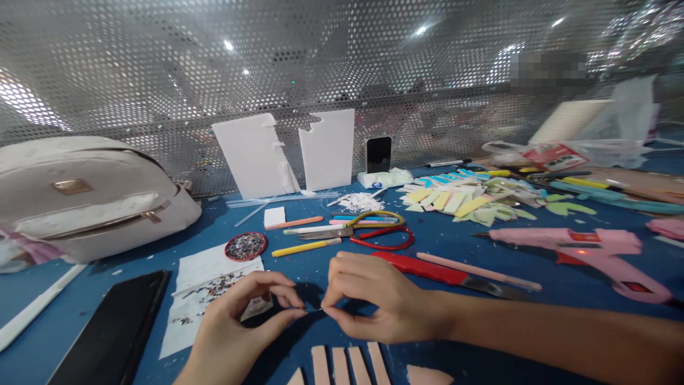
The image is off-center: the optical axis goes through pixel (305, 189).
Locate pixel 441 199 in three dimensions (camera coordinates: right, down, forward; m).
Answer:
(0.278, 0.027, 0.338)

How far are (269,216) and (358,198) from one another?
0.724 feet

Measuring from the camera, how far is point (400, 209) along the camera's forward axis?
366 millimetres

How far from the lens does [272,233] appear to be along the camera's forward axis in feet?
1.097

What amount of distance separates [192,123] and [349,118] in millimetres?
360

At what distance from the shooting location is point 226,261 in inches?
11.17

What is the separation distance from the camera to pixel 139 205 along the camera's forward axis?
11.30 inches

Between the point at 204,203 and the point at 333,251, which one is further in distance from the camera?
the point at 204,203

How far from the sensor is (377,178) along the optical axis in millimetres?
452

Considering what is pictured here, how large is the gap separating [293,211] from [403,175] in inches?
12.91

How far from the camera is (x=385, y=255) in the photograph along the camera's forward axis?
0.258m

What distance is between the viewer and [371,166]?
0.685 metres

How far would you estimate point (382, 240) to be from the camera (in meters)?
0.292

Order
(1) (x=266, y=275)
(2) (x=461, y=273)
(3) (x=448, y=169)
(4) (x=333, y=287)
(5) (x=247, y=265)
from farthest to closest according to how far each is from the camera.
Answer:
(3) (x=448, y=169) → (5) (x=247, y=265) → (2) (x=461, y=273) → (1) (x=266, y=275) → (4) (x=333, y=287)

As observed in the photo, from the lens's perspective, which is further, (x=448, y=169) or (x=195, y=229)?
(x=448, y=169)

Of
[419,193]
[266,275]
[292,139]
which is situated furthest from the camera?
[292,139]

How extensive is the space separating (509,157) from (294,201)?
612mm

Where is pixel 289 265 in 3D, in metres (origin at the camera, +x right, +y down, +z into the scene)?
(-0.025, 0.162, 0.266)

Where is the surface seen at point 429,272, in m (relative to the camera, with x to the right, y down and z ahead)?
(0.166, 0.146, 0.221)

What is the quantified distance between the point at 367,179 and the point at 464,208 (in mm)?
210

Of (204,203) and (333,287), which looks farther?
(204,203)

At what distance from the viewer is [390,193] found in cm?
42.3

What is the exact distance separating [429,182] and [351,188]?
0.183 metres
